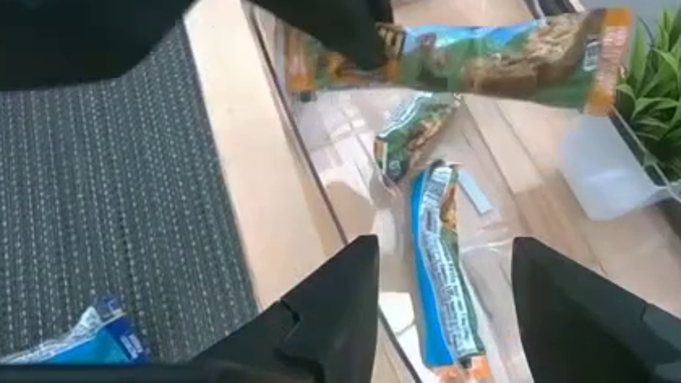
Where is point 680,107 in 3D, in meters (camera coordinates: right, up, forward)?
(0.166, 0.040, 0.239)

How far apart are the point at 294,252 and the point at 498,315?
13.0 centimetres

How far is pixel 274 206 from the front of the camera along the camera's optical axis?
1.124 ft

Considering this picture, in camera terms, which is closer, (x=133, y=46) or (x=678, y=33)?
(x=133, y=46)

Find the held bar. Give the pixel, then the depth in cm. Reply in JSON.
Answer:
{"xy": [477, 49], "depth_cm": 18.7}

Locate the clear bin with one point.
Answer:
(362,221)

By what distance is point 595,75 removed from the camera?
176 millimetres

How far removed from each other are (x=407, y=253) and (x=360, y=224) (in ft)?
0.115

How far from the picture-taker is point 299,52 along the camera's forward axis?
0.201 metres

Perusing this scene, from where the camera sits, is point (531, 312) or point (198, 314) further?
point (198, 314)

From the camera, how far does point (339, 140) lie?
0.365 meters

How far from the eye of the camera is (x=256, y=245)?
1.090 ft

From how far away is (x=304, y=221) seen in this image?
33.9 centimetres

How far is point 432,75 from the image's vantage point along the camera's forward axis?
191 mm

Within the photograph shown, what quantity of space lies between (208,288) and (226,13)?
0.212 m

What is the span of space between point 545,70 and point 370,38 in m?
0.064

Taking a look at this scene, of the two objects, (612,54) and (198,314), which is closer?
(612,54)

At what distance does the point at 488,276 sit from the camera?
32.6 centimetres

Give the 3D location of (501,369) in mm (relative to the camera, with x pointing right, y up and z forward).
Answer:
(94, -103, 303)
